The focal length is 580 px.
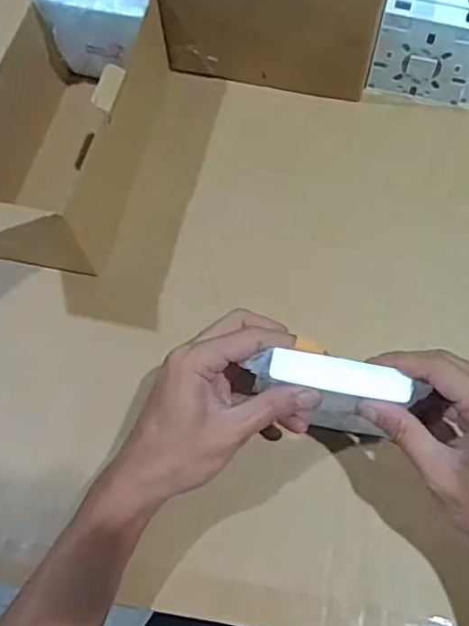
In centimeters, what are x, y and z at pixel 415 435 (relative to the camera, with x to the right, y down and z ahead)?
(10.5, 7.0, 33.1)

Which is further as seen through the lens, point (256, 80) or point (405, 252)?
point (256, 80)

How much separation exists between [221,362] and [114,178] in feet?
0.766

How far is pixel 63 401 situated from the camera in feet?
1.428

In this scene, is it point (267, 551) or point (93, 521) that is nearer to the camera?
point (93, 521)

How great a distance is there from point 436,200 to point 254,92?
19.5cm

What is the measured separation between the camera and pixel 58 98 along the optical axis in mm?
533

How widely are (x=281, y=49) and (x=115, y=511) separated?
0.395 metres

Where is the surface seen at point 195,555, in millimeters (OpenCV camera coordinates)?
(-25, 161, 395)

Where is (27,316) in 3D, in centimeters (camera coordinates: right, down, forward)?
(-16.1, 0.2, 46.9)

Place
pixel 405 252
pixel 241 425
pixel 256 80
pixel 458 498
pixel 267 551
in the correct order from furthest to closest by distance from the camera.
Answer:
1. pixel 256 80
2. pixel 405 252
3. pixel 267 551
4. pixel 241 425
5. pixel 458 498

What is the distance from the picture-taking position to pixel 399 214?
0.489 metres

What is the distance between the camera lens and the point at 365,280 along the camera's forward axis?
0.467 meters

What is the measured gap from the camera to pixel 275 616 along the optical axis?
384 mm

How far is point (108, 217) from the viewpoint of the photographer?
49.5 centimetres

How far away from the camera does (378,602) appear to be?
1.247ft

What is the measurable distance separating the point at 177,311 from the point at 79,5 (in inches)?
9.85

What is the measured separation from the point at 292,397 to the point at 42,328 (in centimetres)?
21.9

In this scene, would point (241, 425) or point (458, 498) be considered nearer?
point (458, 498)

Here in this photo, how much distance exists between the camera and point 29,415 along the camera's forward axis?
0.438 metres

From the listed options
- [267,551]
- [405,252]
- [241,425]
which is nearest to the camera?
[241,425]

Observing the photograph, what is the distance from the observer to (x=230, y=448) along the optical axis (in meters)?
0.350

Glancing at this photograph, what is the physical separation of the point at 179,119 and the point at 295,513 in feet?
1.170
